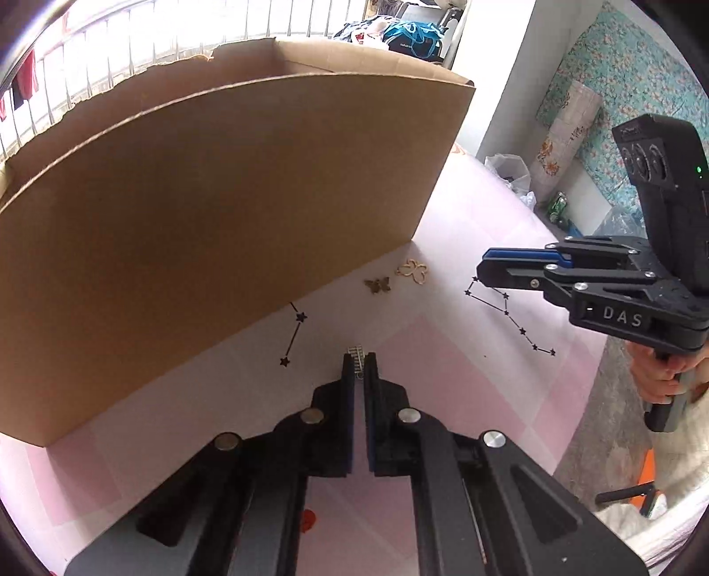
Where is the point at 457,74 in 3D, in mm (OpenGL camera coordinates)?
(50, 106, -89)

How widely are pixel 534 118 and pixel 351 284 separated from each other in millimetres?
1588

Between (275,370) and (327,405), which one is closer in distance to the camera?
(327,405)

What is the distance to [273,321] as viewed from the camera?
142 millimetres

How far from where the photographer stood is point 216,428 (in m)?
0.11

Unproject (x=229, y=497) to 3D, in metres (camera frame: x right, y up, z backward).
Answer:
(-0.030, -0.049, -0.048)

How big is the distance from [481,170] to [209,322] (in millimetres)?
345

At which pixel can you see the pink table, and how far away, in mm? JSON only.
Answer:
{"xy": [444, 377], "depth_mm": 141}

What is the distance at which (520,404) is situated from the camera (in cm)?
13.6

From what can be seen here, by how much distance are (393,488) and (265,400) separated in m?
0.08

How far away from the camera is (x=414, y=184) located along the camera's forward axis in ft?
0.42

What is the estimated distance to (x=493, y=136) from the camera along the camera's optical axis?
938 mm

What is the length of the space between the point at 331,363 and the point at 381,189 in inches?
3.48

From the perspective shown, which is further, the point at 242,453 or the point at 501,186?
the point at 501,186

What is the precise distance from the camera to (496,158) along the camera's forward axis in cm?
98.2

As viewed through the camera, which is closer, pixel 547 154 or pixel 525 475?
pixel 525 475

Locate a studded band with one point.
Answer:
(357, 354)

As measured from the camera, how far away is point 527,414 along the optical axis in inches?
5.21

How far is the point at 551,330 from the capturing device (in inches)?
6.72
